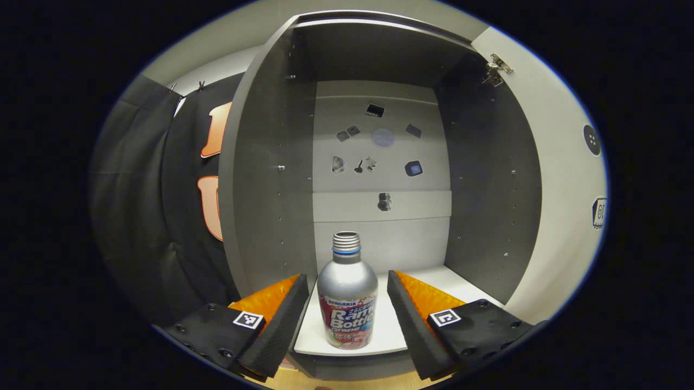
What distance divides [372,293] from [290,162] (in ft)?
0.73

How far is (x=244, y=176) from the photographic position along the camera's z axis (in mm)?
122

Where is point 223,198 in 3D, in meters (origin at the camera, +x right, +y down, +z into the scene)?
(-0.090, 0.001, 0.105)

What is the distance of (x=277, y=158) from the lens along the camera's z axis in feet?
0.63

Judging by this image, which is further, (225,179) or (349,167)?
(349,167)

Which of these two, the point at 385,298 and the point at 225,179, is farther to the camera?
the point at 385,298

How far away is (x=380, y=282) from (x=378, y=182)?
269 millimetres

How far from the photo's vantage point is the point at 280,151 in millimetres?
199

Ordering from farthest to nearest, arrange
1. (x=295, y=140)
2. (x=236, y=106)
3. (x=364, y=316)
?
1. (x=295, y=140)
2. (x=364, y=316)
3. (x=236, y=106)

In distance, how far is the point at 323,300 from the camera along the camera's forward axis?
14.4cm

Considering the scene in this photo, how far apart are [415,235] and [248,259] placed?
15.00 inches

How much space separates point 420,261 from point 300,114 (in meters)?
0.48

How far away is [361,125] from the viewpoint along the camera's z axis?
1.332 ft

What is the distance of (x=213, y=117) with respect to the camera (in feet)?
1.87

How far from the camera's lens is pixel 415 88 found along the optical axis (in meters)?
0.41

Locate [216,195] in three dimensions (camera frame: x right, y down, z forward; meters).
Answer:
(-0.540, -0.004, 0.578)

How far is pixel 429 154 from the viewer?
0.41m

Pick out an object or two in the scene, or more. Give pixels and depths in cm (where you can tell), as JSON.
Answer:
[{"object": "open grey cabinet", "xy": [270, 162], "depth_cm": 17.3}, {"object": "white shelf", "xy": [390, 330]}, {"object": "silver bottle", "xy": [347, 295], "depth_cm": 13.6}, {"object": "cabinet door", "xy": [564, 179]}]
